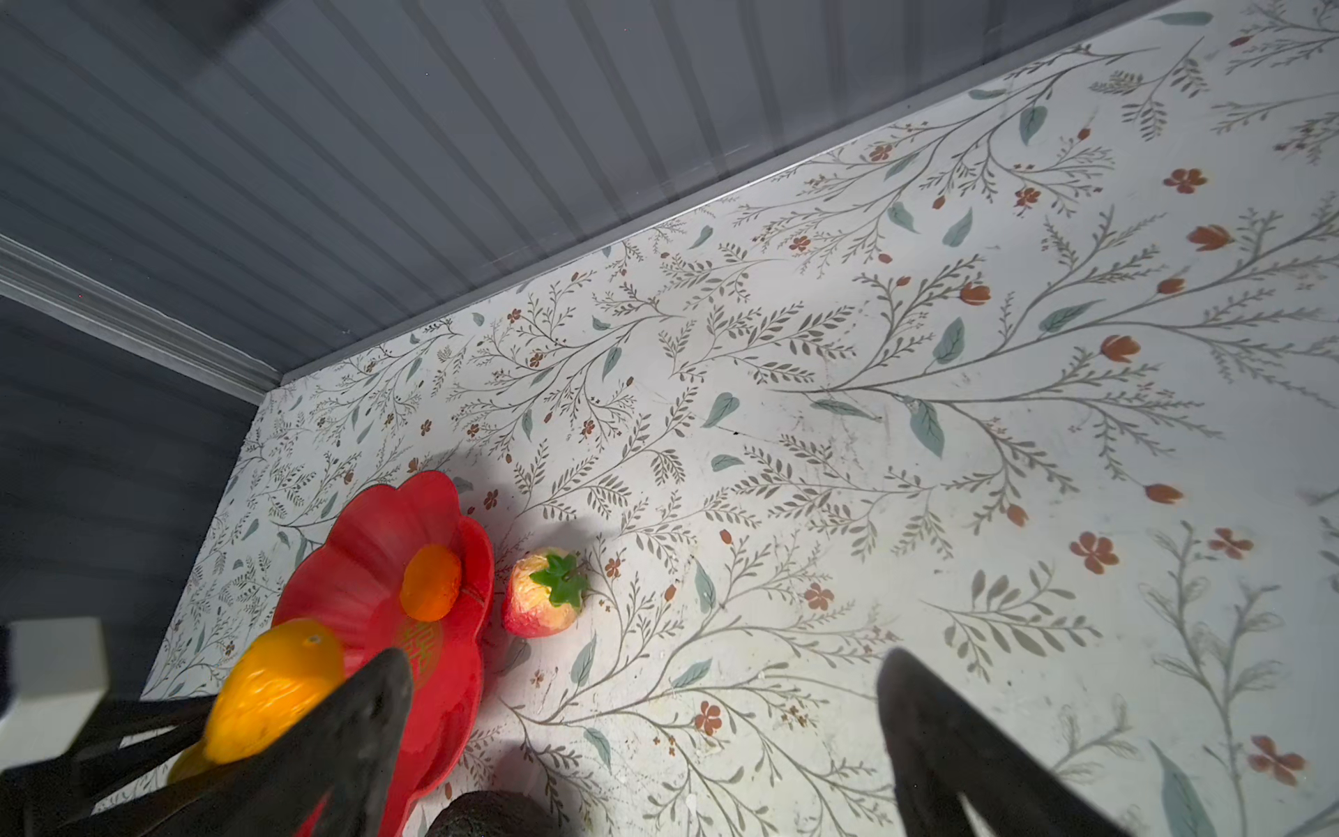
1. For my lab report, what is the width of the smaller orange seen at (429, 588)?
Approximately 4 centimeters.
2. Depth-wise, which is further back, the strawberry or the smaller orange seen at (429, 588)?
The smaller orange, by depth.
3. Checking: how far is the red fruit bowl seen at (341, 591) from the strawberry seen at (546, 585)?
roughly 24 centimeters
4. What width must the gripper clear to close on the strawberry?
Close to 5 centimeters.
